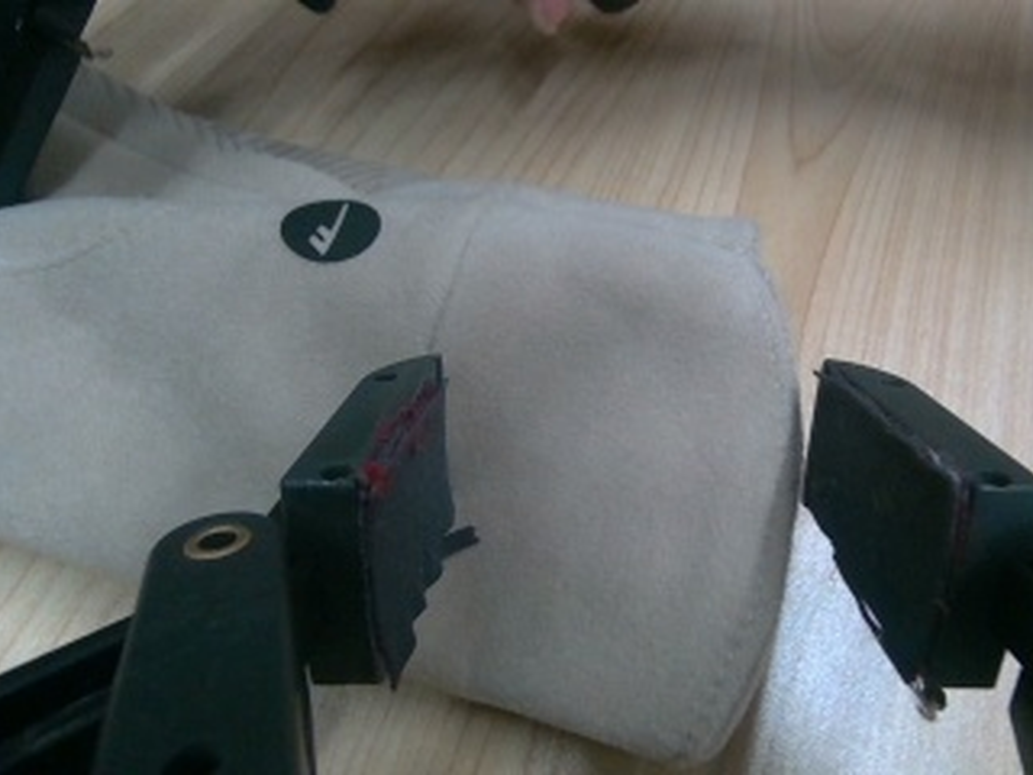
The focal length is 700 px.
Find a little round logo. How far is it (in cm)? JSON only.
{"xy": [324, 234], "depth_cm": 11.9}
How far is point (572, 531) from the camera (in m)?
0.095
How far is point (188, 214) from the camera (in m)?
0.119
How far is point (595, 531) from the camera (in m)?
0.095
